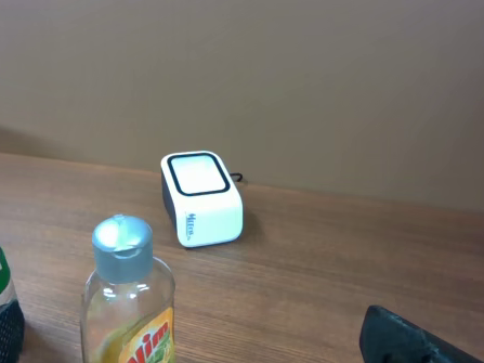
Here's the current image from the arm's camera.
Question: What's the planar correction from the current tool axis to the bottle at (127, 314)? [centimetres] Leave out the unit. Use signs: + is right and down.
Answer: (-3.5, 6.4)

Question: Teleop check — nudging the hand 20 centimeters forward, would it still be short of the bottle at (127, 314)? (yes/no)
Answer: No

